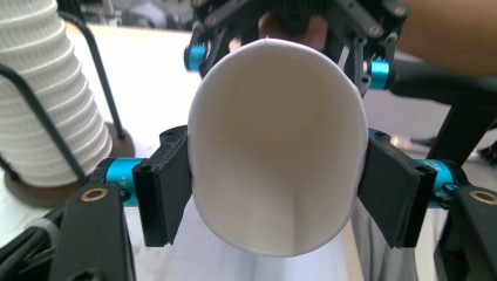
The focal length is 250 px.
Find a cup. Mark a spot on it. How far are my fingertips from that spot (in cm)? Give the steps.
Where the fingertips would meet: pixel (272, 154), depth ≈ 11.2 cm
Cup: pixel (278, 125), depth ≈ 13.0 cm
Ahead = object depth − fingertip depth = 13.0 − 11.2 = 1.8 cm
Right of the fingertips ≈ 0.5 cm
Down from the fingertips ≈ -1.3 cm
Total distance = √(ahead² + right² + down²) = √(1.8² + 0.5² + (-1.3)²) = 2.3 cm
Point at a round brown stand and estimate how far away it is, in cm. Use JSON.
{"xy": [42, 197], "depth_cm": 20.9}
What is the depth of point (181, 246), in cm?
19.6
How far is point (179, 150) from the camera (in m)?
0.084
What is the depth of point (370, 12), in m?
0.151
